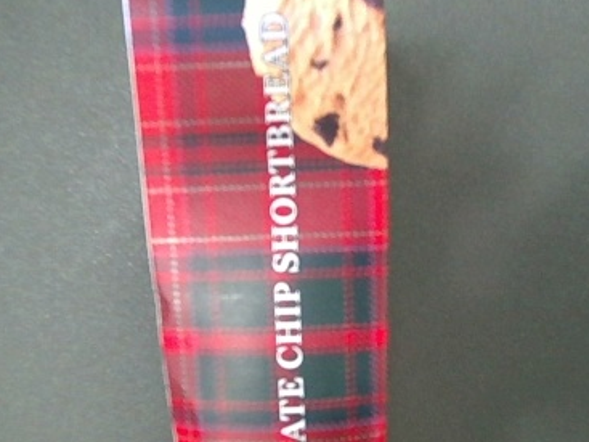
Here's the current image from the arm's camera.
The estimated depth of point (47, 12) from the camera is 7 inches.
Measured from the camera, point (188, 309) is 4 inches away.
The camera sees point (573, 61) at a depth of 7 inches.
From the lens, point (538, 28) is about 7 inches away.
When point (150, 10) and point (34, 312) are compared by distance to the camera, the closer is point (150, 10).
